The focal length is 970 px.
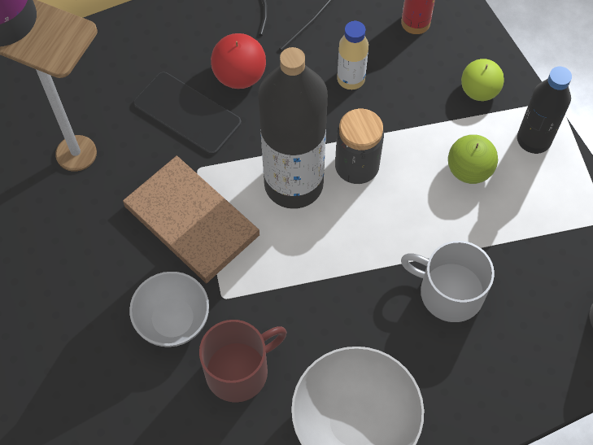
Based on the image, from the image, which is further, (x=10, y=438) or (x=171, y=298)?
(x=171, y=298)

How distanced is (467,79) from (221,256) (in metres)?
0.461

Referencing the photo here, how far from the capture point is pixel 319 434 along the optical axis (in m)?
1.263

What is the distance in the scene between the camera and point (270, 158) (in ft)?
4.303

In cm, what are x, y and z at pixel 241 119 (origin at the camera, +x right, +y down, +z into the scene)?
(-8.5, -15.7, 148.7)

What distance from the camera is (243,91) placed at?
1510mm

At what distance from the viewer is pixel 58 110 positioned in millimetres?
1339

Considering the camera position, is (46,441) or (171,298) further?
(171,298)

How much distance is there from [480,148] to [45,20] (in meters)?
0.619

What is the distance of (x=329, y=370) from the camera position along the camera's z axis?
128.0 cm

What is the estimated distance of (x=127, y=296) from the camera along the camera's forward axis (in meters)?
1.360

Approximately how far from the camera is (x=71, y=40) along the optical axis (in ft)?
3.866

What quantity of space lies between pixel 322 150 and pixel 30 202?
44.3 cm

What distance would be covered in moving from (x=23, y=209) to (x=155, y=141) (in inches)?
8.55

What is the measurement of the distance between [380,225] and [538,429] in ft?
1.173

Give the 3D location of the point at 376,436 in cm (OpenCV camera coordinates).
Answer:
(10.4, 28.0, 126.8)

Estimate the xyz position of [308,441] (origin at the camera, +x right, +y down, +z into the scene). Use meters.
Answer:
(0.016, 0.279, 1.238)

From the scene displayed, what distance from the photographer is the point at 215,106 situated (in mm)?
1488

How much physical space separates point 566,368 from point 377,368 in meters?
0.261

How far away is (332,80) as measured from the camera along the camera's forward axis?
151.9 centimetres
